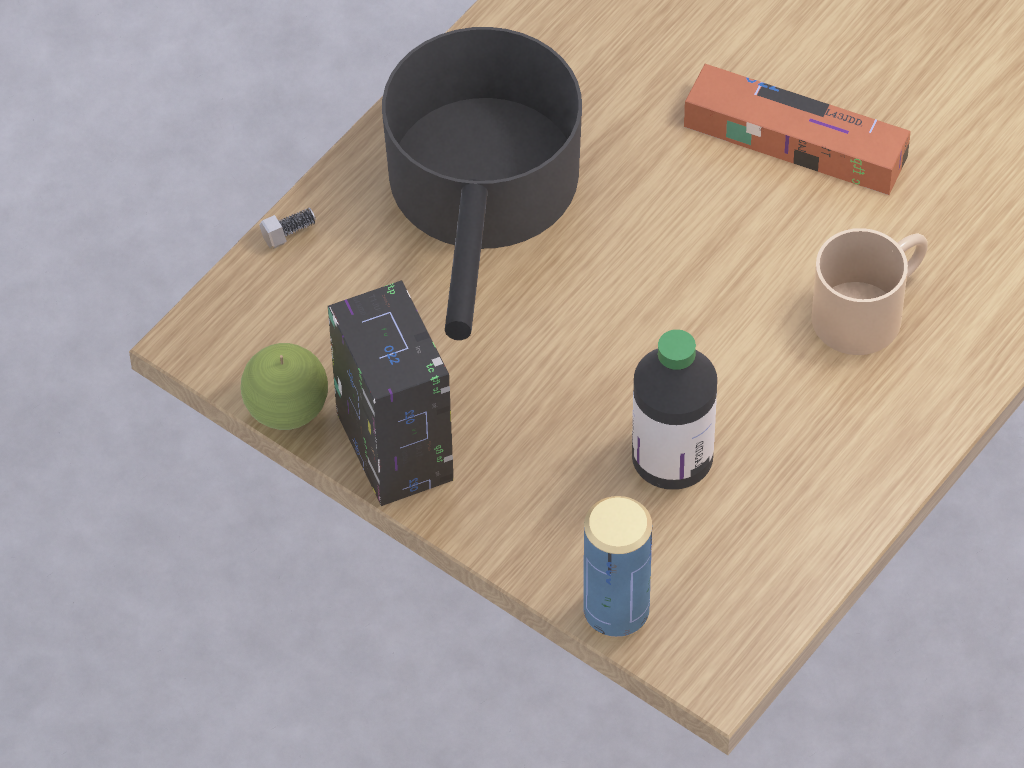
<question>Less than 560 centimetres from the camera: is that where the box at [391, 392] is?
Options: Yes | No</question>
<answer>Yes</answer>
<question>I'd like the distance from the camera to the bolt at [285, 227].
Options: 697 centimetres | 342 centimetres</question>
<answer>342 centimetres</answer>
<question>How far away from the viewer does the can at [617, 566] sit?
Options: 46 centimetres | 311 centimetres | 164 centimetres | 86 centimetres</question>
<answer>311 centimetres</answer>
<question>Give me the direct distance from the box at [391, 392] to the bolt at [285, 227].
Options: 69 centimetres | 101 centimetres | 47 centimetres | 32 centimetres</question>
<answer>32 centimetres</answer>
<question>Checking: how far is the pot at [481, 146] from the can at [617, 566]?
Options: 30 centimetres | 52 centimetres</question>
<answer>52 centimetres</answer>
<question>How far is the pot at [481, 146] from where the picture was taken?
Options: 506 centimetres | 348 centimetres</question>
<answer>348 centimetres</answer>
<question>closest to cam between the point at [511, 176] and the point at [17, 745]?
Options: the point at [511, 176] | the point at [17, 745]</question>
<answer>the point at [511, 176]</answer>
<question>Who's closer to the camera, the point at [206, 534] or the point at [721, 467]?
Options: the point at [721, 467] | the point at [206, 534]</question>
<answer>the point at [721, 467]</answer>
